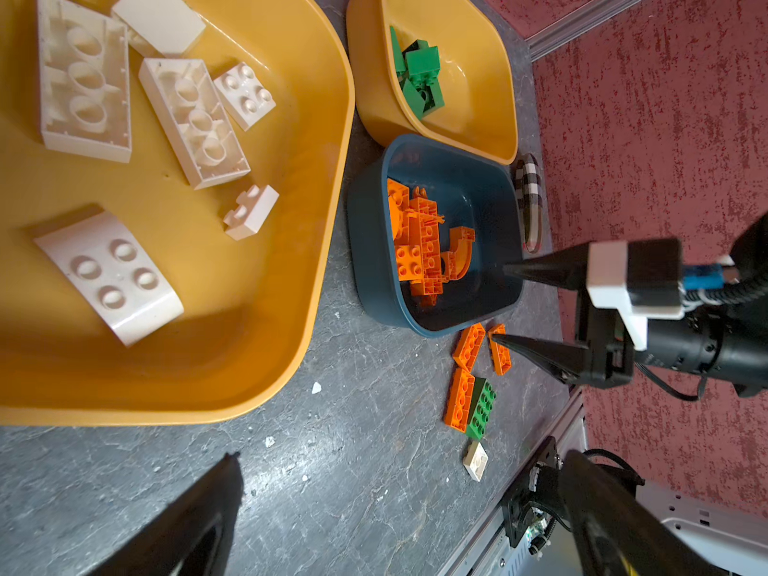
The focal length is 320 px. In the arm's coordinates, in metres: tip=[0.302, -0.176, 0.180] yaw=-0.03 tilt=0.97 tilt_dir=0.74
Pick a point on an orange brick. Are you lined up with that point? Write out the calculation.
Orange brick: at (464, 380)
Going straight down, the gripper lands at: (256, 413)
Offset right in the picture ≈ 0.283 m
Offset up in the picture ≈ -0.017 m, after correcting for the viewing angle (in raw pixels, the point is above the landing spot)
Picture right, in the arm's axes = (cos(yaw), sin(yaw)) = (cos(-0.03), sin(-0.03)) = (1.000, -0.030)
Picture up, in the arm's axes = (-sin(yaw), cos(yaw)) = (0.030, 1.000)
Move = offset right × picture right + offset up × picture up = 0.283 × (1.000, -0.030) + (-0.017) × (0.030, 1.000) = (0.282, -0.025) m
Target = tip + move = (0.302, -0.176) + (0.282, -0.025) = (0.584, -0.201) m
Distance to move = √(0.282² + (-0.025)²) = 0.283 m
Lined up (within 0.02 m)? 0.283 ≥ 0.02, so no
